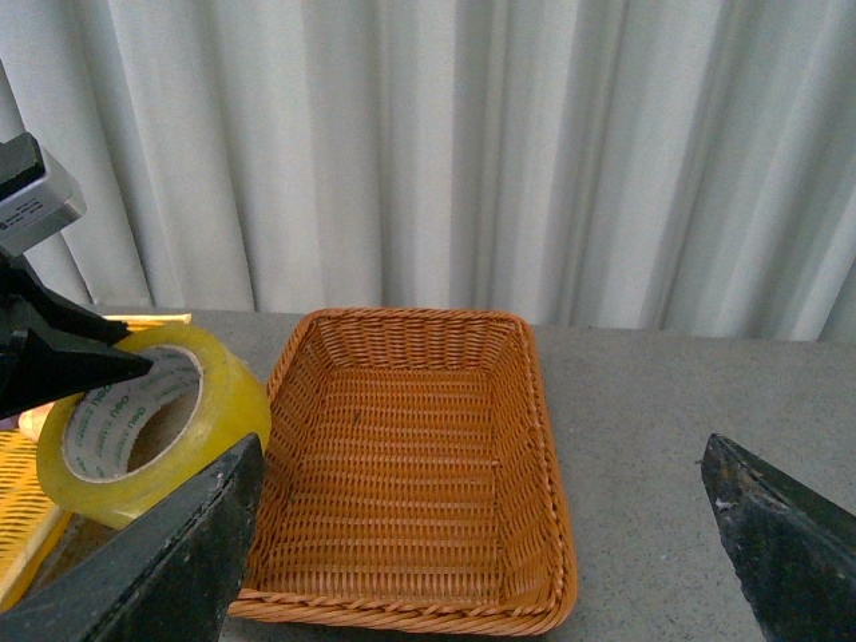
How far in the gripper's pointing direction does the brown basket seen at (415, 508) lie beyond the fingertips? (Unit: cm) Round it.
~22 cm

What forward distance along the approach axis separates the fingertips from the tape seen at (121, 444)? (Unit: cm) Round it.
~16 cm

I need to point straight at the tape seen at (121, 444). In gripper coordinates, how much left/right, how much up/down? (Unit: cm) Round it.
Left: 19 cm, then down: 15 cm

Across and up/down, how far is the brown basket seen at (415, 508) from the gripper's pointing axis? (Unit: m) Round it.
Left: 0.02 m, then down: 0.27 m

